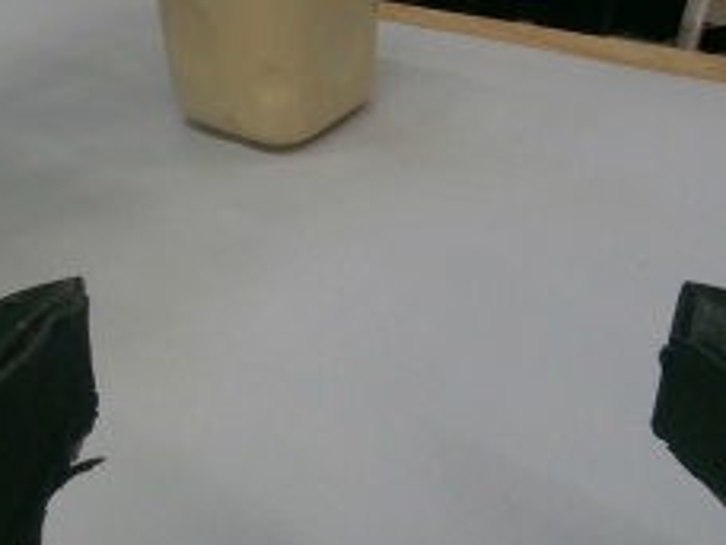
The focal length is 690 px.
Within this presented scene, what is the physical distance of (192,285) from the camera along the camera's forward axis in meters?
0.247

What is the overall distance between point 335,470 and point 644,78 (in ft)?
1.008

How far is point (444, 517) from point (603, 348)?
0.269 feet

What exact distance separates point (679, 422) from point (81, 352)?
0.077 metres

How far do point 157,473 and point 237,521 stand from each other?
28 mm

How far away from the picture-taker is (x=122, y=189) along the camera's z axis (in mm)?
301

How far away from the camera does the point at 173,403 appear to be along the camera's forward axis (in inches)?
8.02

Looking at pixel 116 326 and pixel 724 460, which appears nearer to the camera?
pixel 724 460

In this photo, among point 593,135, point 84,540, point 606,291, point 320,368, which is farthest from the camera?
point 593,135

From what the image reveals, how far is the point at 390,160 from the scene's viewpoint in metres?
0.318

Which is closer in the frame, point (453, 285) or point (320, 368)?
point (320, 368)

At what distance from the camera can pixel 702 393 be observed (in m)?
0.087

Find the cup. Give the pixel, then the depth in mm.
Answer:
[269, 20], 282 mm

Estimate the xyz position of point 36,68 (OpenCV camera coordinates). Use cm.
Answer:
(-20.4, -12.7, 41.6)

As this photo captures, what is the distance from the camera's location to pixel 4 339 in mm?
74

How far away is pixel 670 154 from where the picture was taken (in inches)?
12.65

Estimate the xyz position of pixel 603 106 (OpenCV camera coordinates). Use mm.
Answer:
(121, -84, 363)

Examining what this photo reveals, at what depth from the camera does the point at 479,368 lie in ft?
0.709
